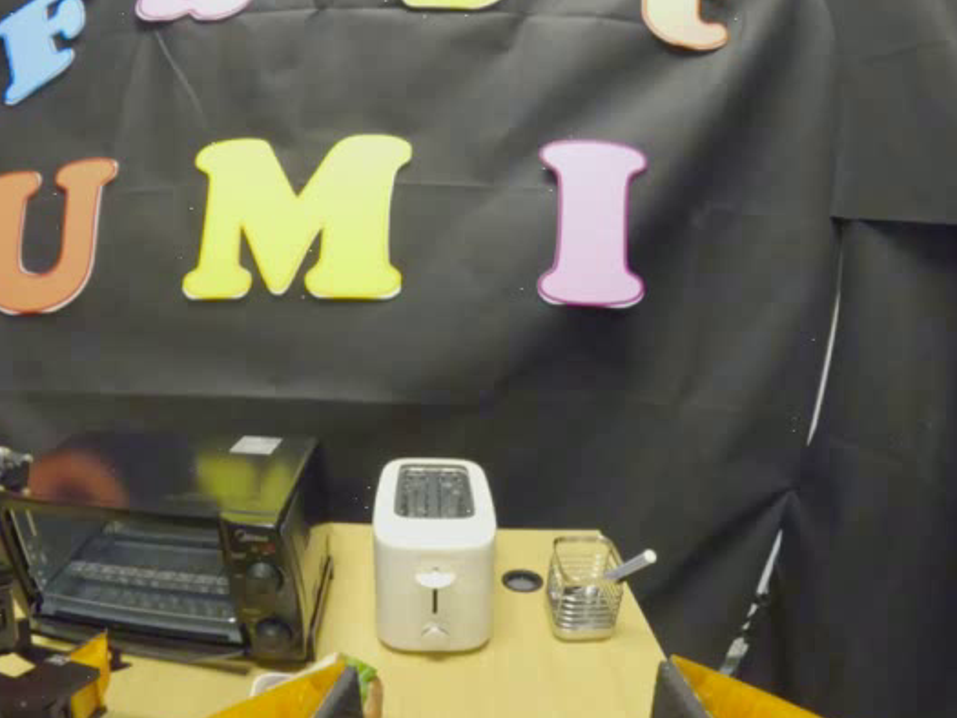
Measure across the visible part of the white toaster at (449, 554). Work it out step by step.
Actual span ≈ 11.5 cm
Opposite edges: (374, 554), (493, 554)
Span in pixels = 493 − 374 = 119 px
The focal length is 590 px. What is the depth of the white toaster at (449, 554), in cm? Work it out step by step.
Distance = focal length × actual span ÷ span in pixels = 590 × 11.5 ÷ 119 = 57.0 cm
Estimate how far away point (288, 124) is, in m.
0.770
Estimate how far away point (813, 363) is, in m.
0.897
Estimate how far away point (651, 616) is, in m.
1.061
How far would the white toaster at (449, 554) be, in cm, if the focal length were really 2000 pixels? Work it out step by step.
Distance = focal length × actual span ÷ span in pixels = 2000 × 11.5 ÷ 119 = 193.3 cm
